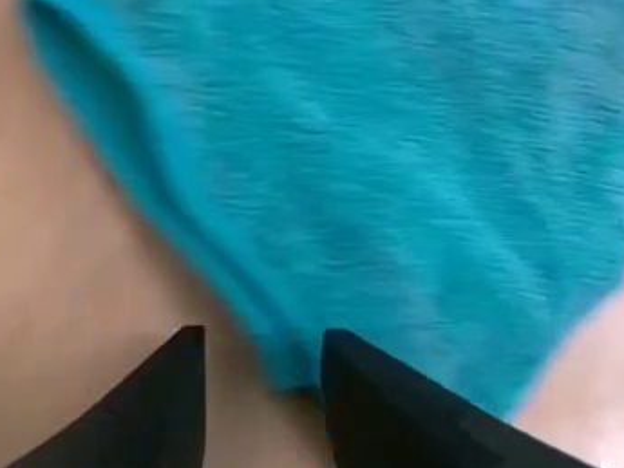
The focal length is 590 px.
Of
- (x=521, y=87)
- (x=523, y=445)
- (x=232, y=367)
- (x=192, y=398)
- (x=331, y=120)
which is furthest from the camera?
(x=521, y=87)

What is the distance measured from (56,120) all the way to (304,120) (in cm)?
5.7

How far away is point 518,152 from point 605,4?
7.4cm

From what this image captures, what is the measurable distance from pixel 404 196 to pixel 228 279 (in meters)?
0.051

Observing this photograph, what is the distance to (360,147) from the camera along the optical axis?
0.485 feet

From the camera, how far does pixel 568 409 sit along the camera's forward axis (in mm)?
186

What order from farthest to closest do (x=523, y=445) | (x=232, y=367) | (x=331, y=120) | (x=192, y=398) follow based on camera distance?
(x=331, y=120)
(x=232, y=367)
(x=192, y=398)
(x=523, y=445)

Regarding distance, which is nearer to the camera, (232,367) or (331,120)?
(232,367)

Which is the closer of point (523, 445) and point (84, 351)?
point (523, 445)

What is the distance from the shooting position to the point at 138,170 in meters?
0.121

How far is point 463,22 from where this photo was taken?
7.01 inches

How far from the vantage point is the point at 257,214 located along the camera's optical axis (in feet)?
0.432

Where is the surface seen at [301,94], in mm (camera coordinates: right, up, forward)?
(-3, 33, 144)

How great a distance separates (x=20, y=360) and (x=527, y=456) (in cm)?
8.0

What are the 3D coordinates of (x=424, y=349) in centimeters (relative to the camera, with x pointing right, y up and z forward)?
(2.6, -2.7, 14.3)

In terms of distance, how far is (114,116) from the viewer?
12.1cm

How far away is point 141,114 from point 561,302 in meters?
0.120

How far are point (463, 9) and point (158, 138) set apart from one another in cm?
10.2

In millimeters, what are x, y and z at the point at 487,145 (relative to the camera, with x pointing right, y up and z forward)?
(47, 24, 172)

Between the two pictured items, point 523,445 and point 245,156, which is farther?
point 245,156

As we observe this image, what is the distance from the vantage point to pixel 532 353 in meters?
0.161

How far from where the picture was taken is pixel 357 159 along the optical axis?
146 millimetres

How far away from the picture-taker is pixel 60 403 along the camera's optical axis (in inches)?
3.91
